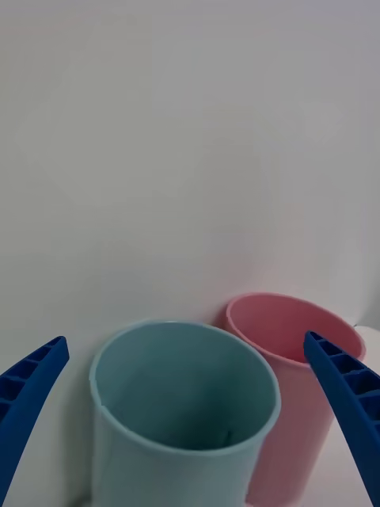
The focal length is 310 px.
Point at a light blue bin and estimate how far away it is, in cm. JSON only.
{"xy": [187, 396], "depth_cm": 36.5}
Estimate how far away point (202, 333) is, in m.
0.35
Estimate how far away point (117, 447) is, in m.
0.22
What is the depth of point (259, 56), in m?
0.32
